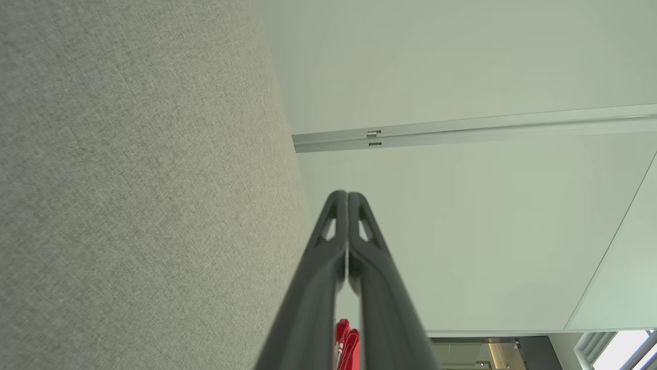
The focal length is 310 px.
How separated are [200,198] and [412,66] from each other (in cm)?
60.9

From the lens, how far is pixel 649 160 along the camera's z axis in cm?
75.1

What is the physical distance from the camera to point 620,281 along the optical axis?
3.500ft

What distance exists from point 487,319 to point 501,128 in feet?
2.884

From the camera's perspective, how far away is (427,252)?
3.443ft

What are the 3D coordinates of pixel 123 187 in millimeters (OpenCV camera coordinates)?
(-106, 1, 159)

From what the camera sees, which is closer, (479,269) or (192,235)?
(192,235)

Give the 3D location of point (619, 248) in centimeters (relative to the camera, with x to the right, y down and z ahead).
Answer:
(95.3, 20.9, 95.1)

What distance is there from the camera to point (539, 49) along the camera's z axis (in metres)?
0.638

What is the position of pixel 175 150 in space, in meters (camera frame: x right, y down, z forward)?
(-0.097, -0.022, 0.196)

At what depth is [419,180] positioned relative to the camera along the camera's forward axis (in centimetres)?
87.9

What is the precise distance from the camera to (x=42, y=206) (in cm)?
12.2

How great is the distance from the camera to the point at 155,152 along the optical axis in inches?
7.07

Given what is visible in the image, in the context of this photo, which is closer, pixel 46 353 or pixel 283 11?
pixel 46 353

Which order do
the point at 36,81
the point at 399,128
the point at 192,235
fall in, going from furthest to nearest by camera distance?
the point at 399,128 → the point at 192,235 → the point at 36,81

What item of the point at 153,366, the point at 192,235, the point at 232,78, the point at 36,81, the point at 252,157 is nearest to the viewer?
the point at 36,81

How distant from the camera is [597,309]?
1166 millimetres

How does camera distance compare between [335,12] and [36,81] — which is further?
[335,12]

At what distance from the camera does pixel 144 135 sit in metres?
0.172

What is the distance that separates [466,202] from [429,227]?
138 mm

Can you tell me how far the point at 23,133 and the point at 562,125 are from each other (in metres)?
0.952

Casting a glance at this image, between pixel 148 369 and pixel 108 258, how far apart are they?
74 mm

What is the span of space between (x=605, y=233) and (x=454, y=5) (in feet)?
2.801
